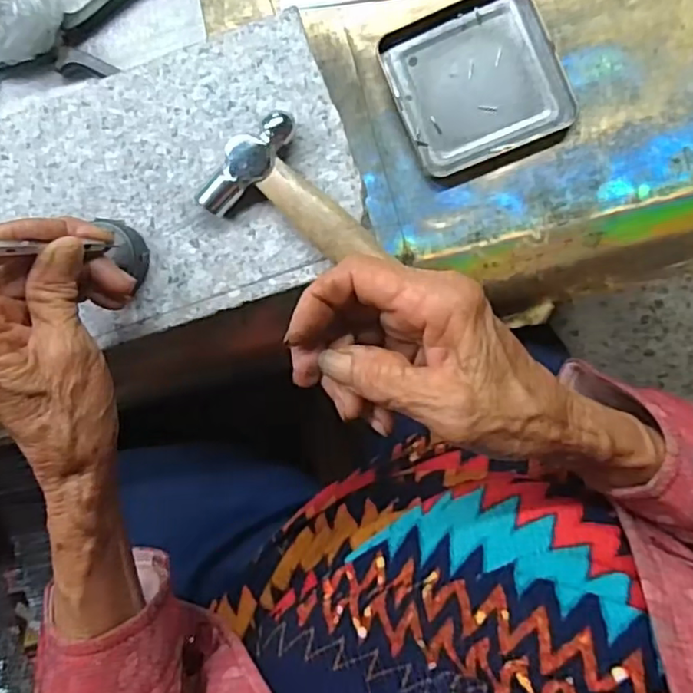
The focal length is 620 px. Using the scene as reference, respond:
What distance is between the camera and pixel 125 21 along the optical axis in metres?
0.380

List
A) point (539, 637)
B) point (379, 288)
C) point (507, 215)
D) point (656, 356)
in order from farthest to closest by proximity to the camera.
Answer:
point (656, 356) → point (507, 215) → point (539, 637) → point (379, 288)

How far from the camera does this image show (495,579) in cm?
28.3

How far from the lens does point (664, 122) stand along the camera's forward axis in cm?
37.3

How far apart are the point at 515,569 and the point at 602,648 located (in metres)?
0.039

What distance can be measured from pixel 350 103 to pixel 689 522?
0.284 m

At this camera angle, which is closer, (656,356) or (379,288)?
(379,288)

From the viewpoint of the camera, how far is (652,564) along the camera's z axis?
273 millimetres

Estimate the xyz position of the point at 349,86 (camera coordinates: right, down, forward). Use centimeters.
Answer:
(0.0, -16.8, 37.6)

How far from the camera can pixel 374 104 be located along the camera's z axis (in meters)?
0.378

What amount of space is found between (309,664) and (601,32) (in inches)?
15.17

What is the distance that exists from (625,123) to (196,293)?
0.275 meters

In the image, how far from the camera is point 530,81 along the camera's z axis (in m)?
0.373

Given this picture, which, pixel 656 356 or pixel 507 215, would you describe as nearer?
pixel 507 215

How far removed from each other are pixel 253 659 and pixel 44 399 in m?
0.176

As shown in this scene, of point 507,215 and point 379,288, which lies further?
point 507,215

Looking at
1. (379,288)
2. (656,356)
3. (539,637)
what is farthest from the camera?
(656,356)

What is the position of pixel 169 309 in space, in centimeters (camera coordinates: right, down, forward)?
(-9.6, -2.2, 32.0)

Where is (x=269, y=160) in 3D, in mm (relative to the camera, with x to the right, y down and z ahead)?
(-40, -95, 296)

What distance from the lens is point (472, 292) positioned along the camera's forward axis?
0.235 meters

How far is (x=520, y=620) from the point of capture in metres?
0.275

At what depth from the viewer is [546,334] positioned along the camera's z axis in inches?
19.12

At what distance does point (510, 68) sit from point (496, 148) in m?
0.050
